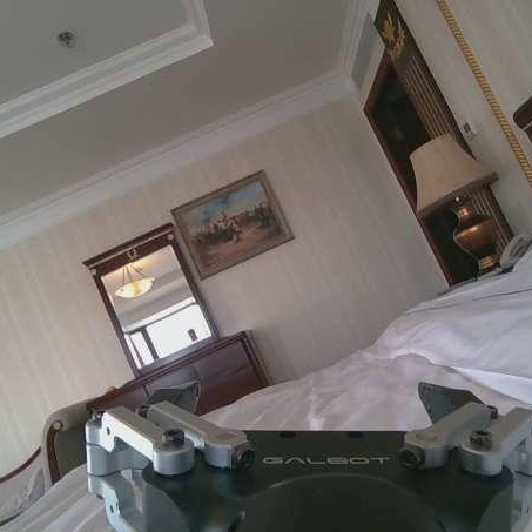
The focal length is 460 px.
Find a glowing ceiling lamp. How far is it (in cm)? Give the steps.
Pixel: (133, 288)
Endpoints: (131, 298), (140, 268)
Span in the image = √((140 − 131)² + (298 − 268)²) = 31 px
Physical span ≈ 23.4 cm
Distance from the camera = focal length × physical span ÷ span in the image = 460 × 23.4 ÷ 31 = 347.2 cm
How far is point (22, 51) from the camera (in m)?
2.318
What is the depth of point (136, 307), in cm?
351.2
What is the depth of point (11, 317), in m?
3.533
